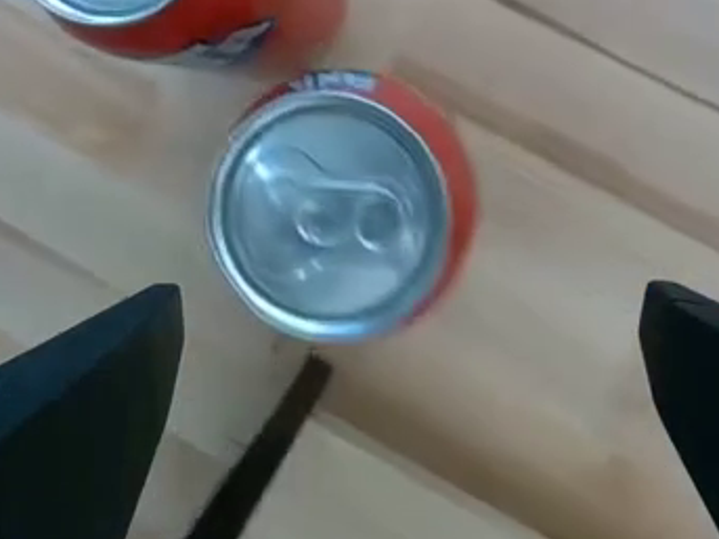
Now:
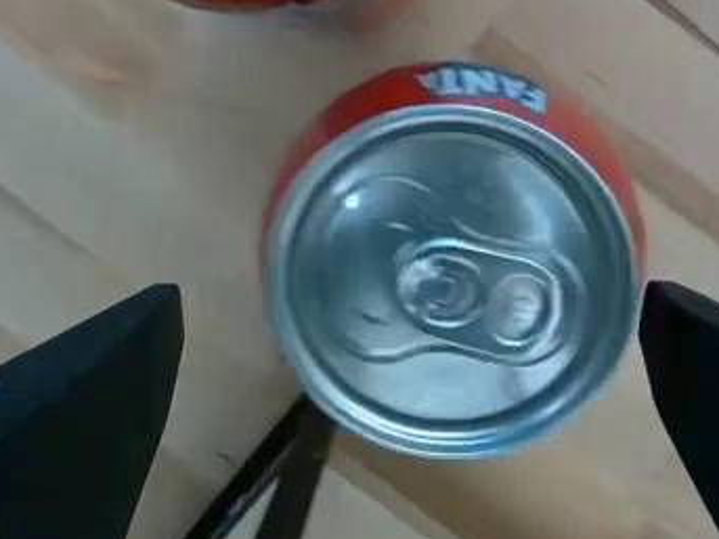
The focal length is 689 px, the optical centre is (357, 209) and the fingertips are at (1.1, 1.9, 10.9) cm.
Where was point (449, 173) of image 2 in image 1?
[317, 141]
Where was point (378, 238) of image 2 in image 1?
[278, 191]
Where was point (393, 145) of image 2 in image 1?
[276, 129]
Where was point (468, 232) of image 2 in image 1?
[335, 177]
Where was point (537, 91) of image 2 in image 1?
[370, 78]
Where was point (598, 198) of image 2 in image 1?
[414, 140]
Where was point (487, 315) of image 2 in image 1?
[358, 232]
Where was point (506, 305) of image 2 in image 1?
[369, 222]
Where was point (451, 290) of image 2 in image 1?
[331, 218]
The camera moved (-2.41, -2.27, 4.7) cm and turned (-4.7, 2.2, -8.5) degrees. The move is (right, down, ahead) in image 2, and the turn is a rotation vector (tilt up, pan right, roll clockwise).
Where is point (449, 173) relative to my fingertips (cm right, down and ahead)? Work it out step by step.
Same point in image 1: (317, 141)
Lens distortion: small
Without the rotation = (317, 141) rotated by (4.7, -2.2, 8.5) degrees = (305, 76)
Shift in x = 305 − 449 = -144 px
Pixels from centre = 305 − 357 = -52 px
Depth = (focal length × move right − pixels from centre × move ahead) / shift = (689 × (-2.41) − (-52) × 4.7) / (-144) = (-1660.49 − (-244.4)) / (-144) = -1416.09 / (-144) = 9.8 cm
Right of the camera = (x − centre x) × depth / focal length = (449 − 357) × 9.8 / 689 = 1.3 cm
Down from the camera = (y − centre y) × depth / focal length = (173 − 209) × 9.8 / 689 = -0.5 cm
Offset = (right, down, depth) − fingertips = (1.3, -0.5, 9.8) − (1.1, 1.9, 10.9) = (0.2, -2.4, -1.1) cm
Between the fingers? no
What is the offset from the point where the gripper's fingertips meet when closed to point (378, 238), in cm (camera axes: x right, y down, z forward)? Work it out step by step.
Same point in image 1: (278, 191)
Lens distortion: small
Without the rotation = (278, 191) rotated by (4.7, -2.2, 8.5) degrees = (258, 121)
Shift in x = 258 − 378 = -120 px
Pixels from centre = 258 − 357 = -99 px
Depth = (focal length × move right − pixels from centre × move ahead) / shift = (689 × (-2.41) − (-99) × 4.7) / (-120) = (-1660.49 − (-465.3)) / (-120) = -1195.19 / (-120) = 10.0 cm
Right of the camera = (x − centre x) × depth / focal length = (378 − 357) × 10.0 / 689 = 0.3 cm
Down from the camera = (y − centre y) × depth / focal length = (238 − 209) × 10.0 / 689 = 0.4 cm
Offset = (right, down, depth) − fingertips = (0.3, 0.4, 10.0) − (1.1, 1.9, 10.9) = (-0.8, -1.5, -0.9) cm
Between the fingers? maybe
